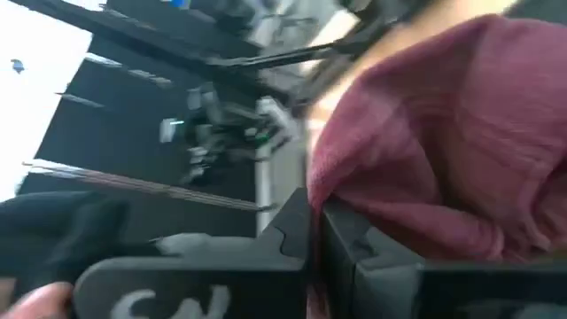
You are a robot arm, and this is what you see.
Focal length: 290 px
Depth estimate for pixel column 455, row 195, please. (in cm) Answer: 12.5 centimetres.
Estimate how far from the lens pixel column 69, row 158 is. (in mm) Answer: 1954 millimetres.
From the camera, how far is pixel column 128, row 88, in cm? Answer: 240.1 centimetres.
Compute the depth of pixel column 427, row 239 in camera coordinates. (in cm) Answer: 11.4 centimetres.
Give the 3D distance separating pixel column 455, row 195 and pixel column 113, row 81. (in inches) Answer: 108.6 inches.
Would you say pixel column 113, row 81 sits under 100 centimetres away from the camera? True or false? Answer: False.
